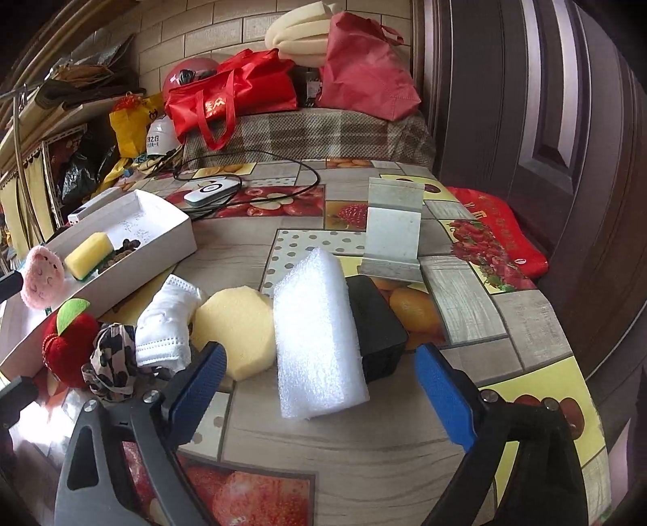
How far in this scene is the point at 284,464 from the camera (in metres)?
0.105

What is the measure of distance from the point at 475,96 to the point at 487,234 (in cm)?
48.7

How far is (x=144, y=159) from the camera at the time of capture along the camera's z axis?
0.707 m

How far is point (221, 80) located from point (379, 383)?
0.780m

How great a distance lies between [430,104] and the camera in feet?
1.831

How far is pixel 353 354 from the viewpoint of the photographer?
4.35 inches

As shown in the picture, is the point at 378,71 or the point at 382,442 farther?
the point at 378,71

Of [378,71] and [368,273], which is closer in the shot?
[368,273]

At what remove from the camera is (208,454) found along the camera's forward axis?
104mm

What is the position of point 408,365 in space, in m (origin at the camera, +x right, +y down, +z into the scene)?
(0.061, 0.063, 0.157)

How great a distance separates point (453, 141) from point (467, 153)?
5.4cm

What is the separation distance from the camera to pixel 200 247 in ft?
0.880

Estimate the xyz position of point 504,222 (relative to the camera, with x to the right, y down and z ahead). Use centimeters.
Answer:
(45.1, -12.6, 47.9)

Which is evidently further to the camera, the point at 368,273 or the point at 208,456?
the point at 368,273

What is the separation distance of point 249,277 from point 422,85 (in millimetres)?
770

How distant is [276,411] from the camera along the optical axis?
0.132m

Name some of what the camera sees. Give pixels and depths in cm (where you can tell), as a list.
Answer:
- yellow round sponge (234, 328): 15.1 cm
- black box (375, 328): 14.0 cm
- white foam block (317, 336): 11.8 cm
- black cable (319, 178)
- red cushion (497, 231)
- grey stand (394, 235): 24.1 cm

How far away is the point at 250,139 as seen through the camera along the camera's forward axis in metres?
0.603
